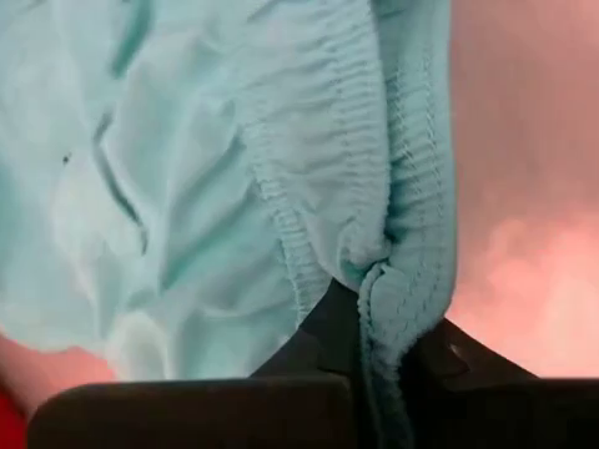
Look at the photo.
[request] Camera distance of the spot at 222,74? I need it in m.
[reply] 0.168 m.
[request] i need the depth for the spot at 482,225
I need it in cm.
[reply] The camera is 16.5 cm from the spot at 482,225.
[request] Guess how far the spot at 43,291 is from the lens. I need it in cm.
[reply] Approximately 28.7 cm.
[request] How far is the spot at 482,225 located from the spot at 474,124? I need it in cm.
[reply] Estimated: 4.2 cm.
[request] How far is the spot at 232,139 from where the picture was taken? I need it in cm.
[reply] Estimated at 17.2 cm.
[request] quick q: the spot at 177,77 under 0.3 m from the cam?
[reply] Yep.
